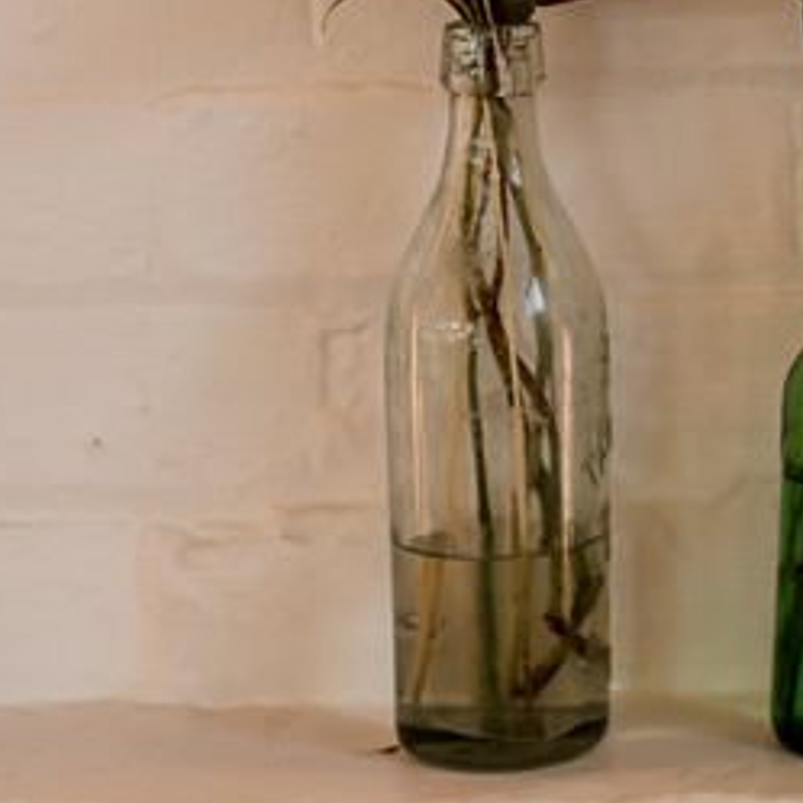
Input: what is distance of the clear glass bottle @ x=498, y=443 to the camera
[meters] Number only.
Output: 1.49
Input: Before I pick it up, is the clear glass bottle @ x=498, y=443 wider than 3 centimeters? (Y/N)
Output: Y
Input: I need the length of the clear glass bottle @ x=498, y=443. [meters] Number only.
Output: 0.26
